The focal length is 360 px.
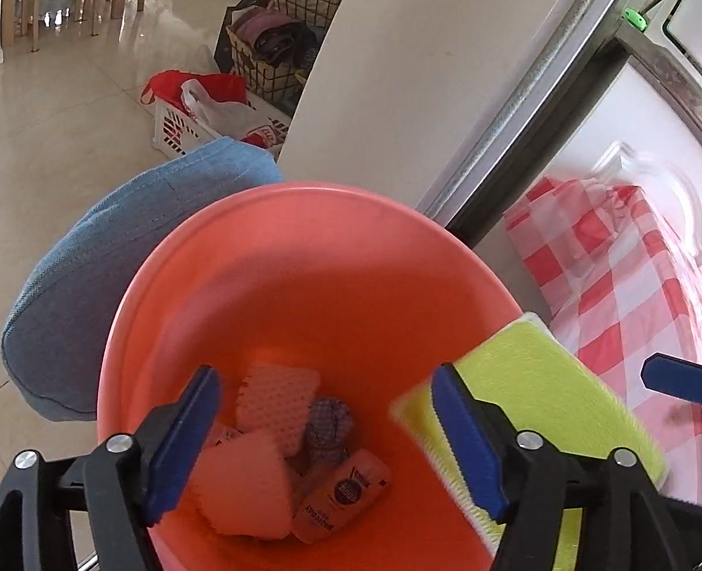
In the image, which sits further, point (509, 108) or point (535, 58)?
point (509, 108)

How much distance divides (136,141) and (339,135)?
80.7cm

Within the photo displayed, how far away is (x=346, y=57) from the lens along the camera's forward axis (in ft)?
1.124

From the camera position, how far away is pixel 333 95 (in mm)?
378

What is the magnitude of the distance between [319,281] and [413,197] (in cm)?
16.3

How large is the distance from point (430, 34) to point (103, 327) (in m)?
0.349

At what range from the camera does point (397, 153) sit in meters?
0.346

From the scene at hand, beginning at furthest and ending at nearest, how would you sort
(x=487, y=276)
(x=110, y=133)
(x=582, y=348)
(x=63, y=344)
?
(x=110, y=133) > (x=582, y=348) > (x=487, y=276) > (x=63, y=344)

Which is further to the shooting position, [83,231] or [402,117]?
[402,117]

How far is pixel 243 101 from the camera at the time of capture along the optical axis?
2.908 feet

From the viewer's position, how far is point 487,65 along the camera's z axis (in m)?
0.241

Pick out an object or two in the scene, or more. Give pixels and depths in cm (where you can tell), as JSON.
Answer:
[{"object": "orange bucket", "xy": [328, 254], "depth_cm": 21.6}, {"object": "blue cushion", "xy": [107, 277], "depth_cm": 15.5}, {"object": "small drink bottle", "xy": [342, 495]}, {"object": "laundry basket", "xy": [206, 121], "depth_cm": 72.6}]

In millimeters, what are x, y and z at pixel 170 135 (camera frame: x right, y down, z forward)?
(-470, -395, 791)

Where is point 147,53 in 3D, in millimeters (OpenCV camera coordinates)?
(-913, -1060, 1172)

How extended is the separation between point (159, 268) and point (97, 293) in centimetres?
7.4

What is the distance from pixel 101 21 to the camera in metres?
1.242

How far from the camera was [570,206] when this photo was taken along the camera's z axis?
0.486 meters

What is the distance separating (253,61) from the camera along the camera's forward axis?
32.82 inches
